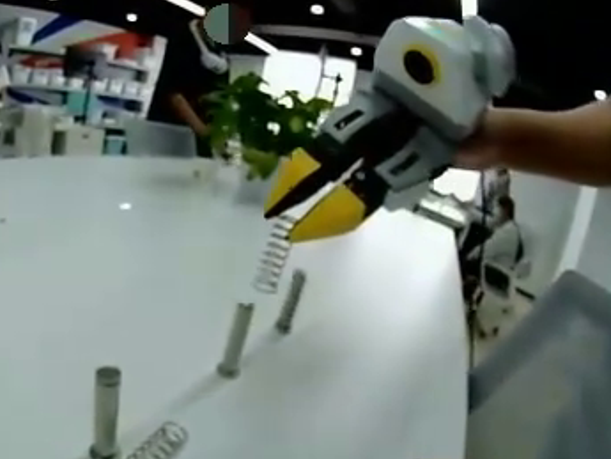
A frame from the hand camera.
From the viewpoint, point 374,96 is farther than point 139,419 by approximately 8.1 centimeters.
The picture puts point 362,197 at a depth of 22.5 centimeters.
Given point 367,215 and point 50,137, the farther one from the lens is point 50,137.
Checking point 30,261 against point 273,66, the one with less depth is point 30,261.
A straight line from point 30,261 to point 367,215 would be 33.2 centimeters long.
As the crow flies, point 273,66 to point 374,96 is 555.9 centimeters.
